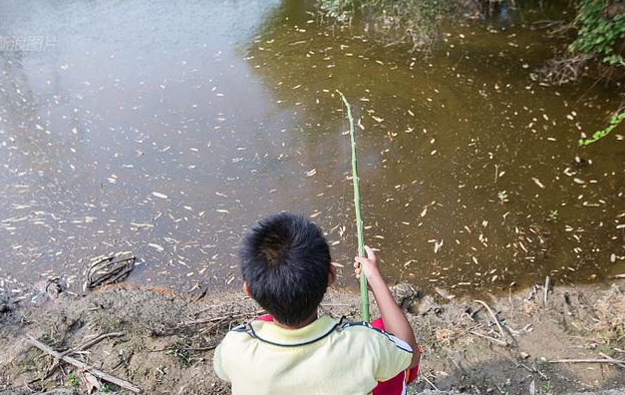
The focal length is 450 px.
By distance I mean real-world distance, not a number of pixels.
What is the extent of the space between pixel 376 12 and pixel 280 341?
739 centimetres

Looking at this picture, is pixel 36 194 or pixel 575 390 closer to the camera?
pixel 575 390

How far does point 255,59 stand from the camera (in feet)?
23.2

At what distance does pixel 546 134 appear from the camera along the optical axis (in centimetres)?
523

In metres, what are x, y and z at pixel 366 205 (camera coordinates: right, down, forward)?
(0.54, 0.09, 4.49)

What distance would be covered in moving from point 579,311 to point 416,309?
1.25 meters

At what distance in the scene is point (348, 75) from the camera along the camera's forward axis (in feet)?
21.4

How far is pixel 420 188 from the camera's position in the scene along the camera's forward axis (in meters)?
4.63

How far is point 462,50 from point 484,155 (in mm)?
2676

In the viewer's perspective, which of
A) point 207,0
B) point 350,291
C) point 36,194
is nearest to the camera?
point 350,291

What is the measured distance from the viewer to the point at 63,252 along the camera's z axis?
13.6 ft

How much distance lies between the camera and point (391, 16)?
6457 millimetres

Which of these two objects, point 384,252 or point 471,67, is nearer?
point 384,252

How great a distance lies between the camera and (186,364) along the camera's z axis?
2878 mm

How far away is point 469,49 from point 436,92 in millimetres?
1450

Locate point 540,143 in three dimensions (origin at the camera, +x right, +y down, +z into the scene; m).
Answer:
(2.62, -0.62, 5.11)

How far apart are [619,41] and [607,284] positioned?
4.34 m

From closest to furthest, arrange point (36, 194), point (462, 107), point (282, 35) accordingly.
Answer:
1. point (36, 194)
2. point (462, 107)
3. point (282, 35)

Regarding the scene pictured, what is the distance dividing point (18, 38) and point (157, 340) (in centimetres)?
734

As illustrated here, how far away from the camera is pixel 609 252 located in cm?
388

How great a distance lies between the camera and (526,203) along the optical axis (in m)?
4.38

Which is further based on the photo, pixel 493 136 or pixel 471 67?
pixel 471 67

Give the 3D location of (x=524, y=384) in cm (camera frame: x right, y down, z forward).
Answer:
(139, 123, 286)
